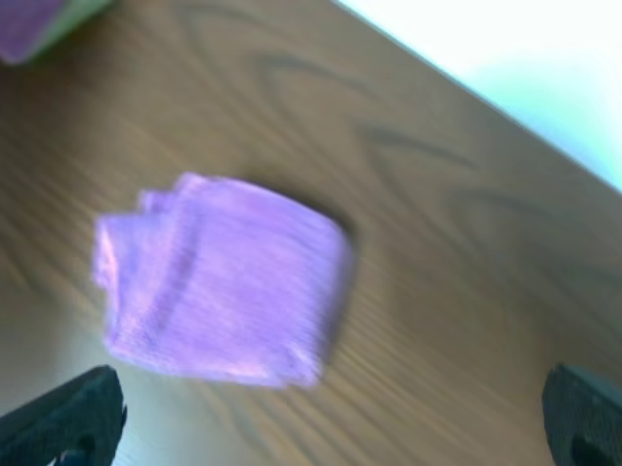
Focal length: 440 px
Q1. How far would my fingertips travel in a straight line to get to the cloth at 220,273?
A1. I'd put it at 19.9 centimetres.

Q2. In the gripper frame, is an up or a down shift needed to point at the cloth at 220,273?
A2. It's down.

